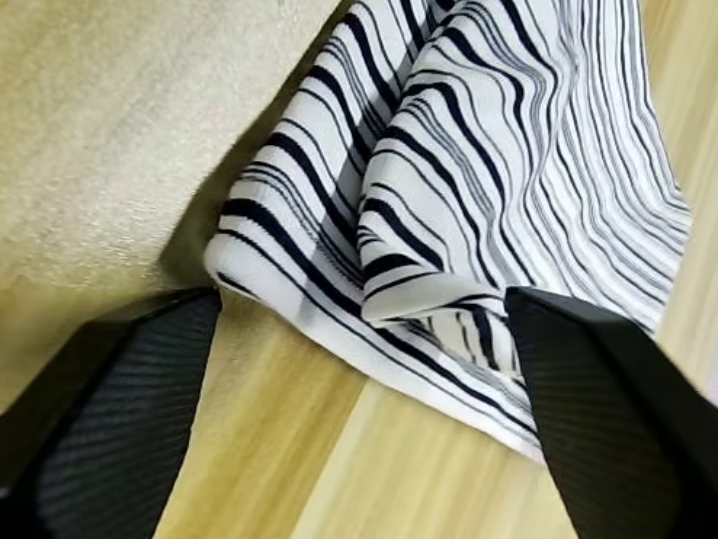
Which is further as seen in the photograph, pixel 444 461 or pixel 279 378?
pixel 444 461

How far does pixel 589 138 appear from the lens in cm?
20.6

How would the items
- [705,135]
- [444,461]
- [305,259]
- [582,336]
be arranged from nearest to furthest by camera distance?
[582,336]
[305,259]
[444,461]
[705,135]

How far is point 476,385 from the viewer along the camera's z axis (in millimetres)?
165

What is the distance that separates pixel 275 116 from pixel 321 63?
1.7cm

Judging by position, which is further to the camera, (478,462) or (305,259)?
(478,462)

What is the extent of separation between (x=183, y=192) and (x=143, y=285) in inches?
0.85

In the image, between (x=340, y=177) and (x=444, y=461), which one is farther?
(x=444, y=461)

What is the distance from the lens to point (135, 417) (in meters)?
0.069

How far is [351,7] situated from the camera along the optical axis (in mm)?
115

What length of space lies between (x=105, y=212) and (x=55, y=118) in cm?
1.8

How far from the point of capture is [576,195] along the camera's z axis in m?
0.202

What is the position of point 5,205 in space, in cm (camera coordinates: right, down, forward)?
(-6.1, -1.1, 7.7)

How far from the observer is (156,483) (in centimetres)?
7.6

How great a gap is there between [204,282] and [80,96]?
4.3cm

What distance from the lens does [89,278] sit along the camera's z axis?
8.7cm

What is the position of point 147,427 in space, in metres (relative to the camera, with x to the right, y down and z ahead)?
(-0.034, 0.026, 0.073)

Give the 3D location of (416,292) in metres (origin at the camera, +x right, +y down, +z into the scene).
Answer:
(0.015, 0.006, 0.111)

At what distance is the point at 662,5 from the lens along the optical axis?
27.6 centimetres

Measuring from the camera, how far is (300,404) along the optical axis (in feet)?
0.399

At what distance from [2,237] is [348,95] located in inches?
3.14

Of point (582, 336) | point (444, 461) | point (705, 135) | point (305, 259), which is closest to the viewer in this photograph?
point (582, 336)

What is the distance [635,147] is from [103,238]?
265mm
